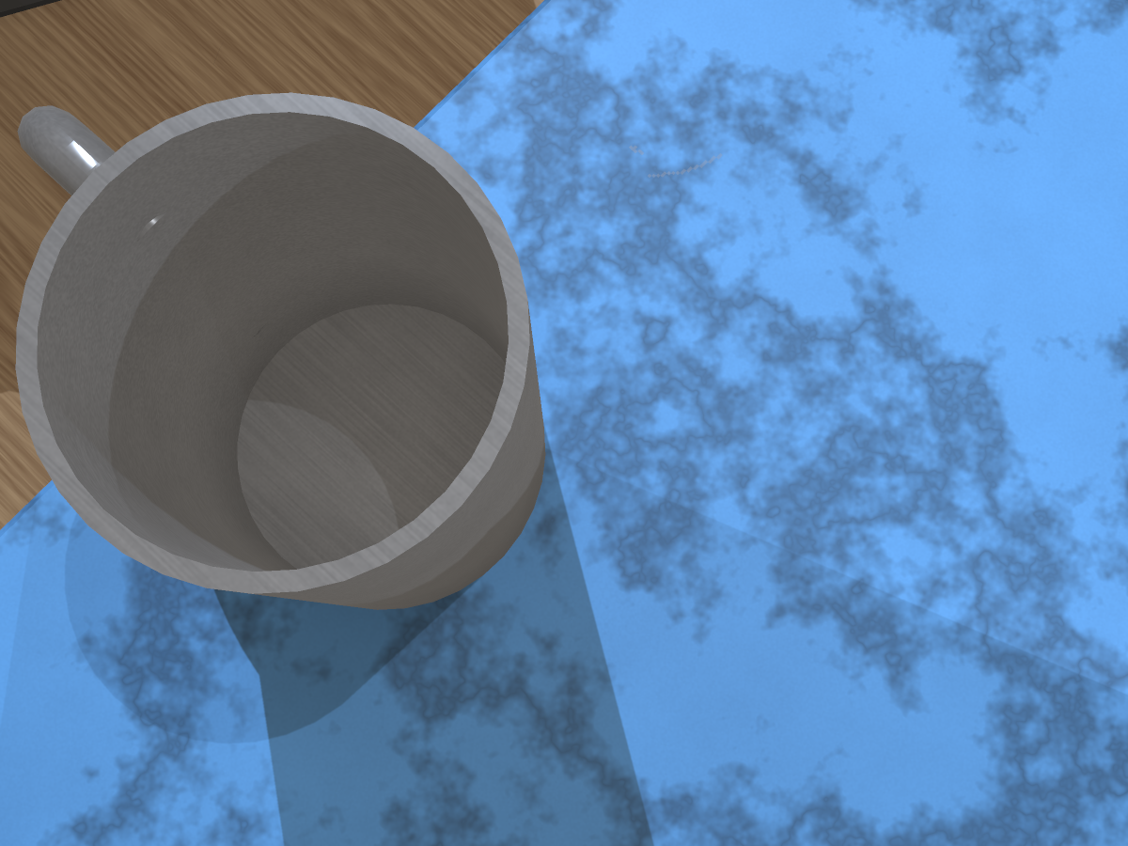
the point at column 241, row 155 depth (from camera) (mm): 190
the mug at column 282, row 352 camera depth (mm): 279
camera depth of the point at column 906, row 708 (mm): 268
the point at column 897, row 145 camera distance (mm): 291
